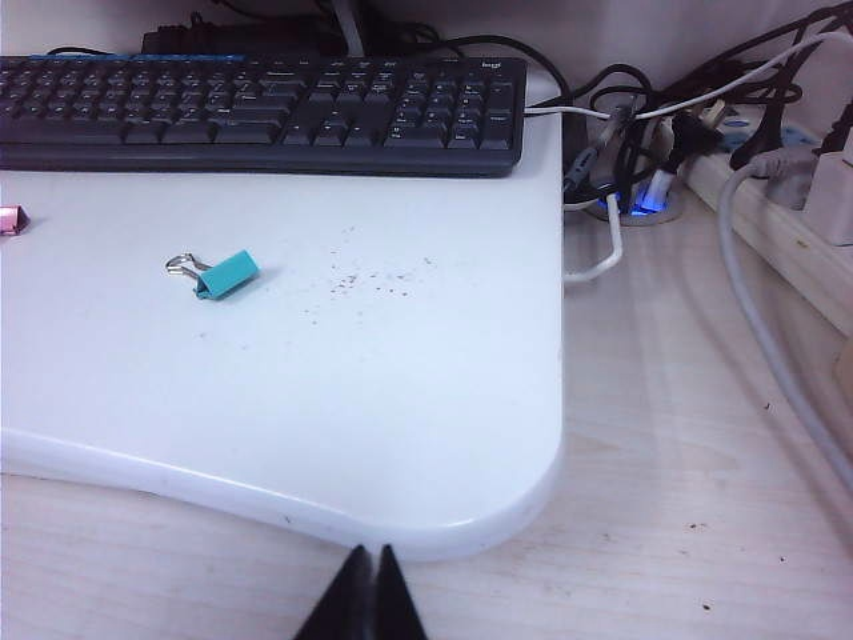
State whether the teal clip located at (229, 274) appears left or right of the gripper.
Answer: left
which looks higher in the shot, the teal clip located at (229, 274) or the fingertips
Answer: the teal clip located at (229, 274)
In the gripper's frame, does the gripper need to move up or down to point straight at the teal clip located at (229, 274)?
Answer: down
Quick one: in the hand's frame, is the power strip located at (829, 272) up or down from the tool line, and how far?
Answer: 7.2 cm down
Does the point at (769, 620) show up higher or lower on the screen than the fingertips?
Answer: lower
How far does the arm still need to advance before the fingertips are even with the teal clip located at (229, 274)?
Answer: 18.0 cm
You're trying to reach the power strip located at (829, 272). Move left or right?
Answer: right
